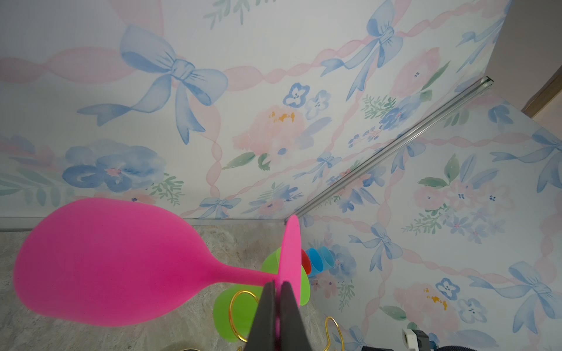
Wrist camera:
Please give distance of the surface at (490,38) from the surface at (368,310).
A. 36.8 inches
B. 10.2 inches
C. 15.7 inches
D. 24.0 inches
A
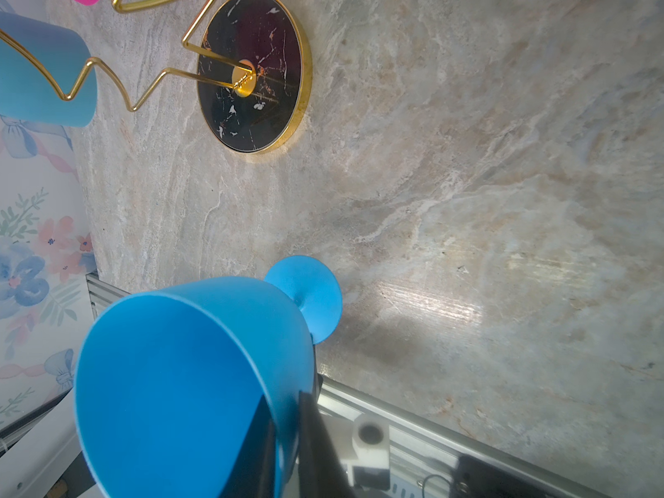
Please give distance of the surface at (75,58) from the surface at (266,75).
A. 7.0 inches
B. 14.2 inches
A
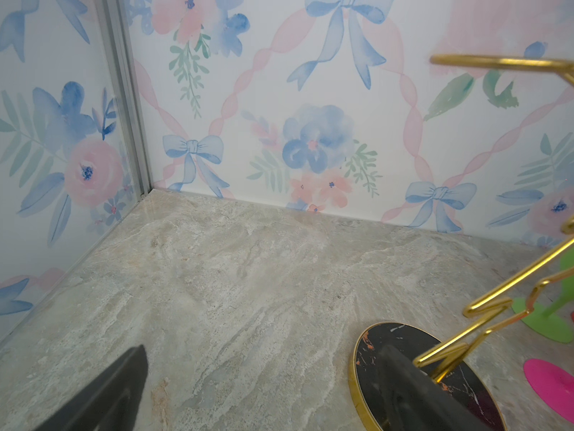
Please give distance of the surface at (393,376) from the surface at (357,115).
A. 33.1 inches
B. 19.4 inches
B
